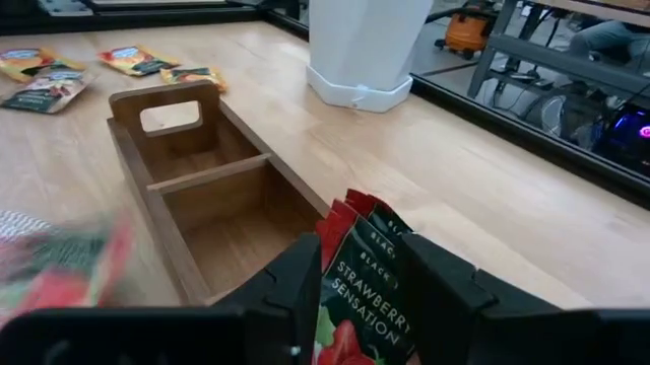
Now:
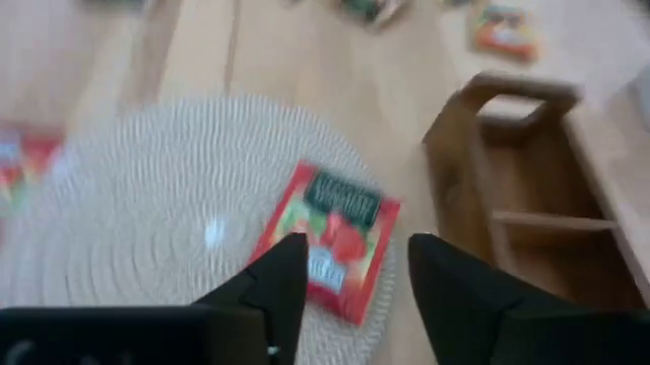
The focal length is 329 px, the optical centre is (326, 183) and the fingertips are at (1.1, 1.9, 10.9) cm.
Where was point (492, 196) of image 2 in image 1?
[148, 176]
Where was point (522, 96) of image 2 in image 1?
[173, 104]
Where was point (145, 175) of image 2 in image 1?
out of view
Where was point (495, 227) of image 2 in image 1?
[152, 198]
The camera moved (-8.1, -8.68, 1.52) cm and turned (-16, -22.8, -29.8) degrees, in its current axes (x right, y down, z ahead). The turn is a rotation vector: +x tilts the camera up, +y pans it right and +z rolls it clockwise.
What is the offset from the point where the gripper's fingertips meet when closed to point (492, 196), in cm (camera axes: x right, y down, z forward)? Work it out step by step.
Same point in image 1: (148, 176)
Lens distortion: small
Corrected for the turn = (148, 176) rotated by (16, 22.8, 29.8) degrees = (330, 37)
Shift in x = 330 - 492 = -162 px
Pixels from centre = 330 - 326 = 4 px
Depth = (focal length · move right - pixels from centre · move ahead) / shift = (329 · (-8.1) - 4 · 1.52) / (-162) = (-2664.9 - 6.08) / (-162) = -2670.98 / (-162) = 16.5 cm
Right of the camera = (x - centre x) · depth / focal length = (492 - 326) · 16.5 / 329 = 8.3 cm
Down from the camera = (y - centre y) · depth / focal length = (196 - 183) · 16.5 / 329 = 0.7 cm
Offset = (right, down, depth) - fingertips = (8.3, 0.7, 16.5) - (1.1, 1.9, 10.9) = (7.2, -1.2, 5.6) cm
If I closed now, would that point be between the fingertips? no
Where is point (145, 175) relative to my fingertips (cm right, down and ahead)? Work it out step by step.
Same point in image 1: out of view, so can't triangulate
Depth ≈ 18.1 cm
Right of the camera = (x - centre x) · depth / focal length = (145 - 326) · 18.1 / 329 = -10.0 cm
Down from the camera = (y - centre y) · depth / focal length = (175 - 183) · 18.1 / 329 = -0.4 cm
Offset = (right, down, depth) - fingertips = (-10.0, -0.4, 18.1) - (1.1, 1.9, 10.9) = (-11.1, -2.3, 7.2) cm
If I closed now, would that point be between the fingertips? no
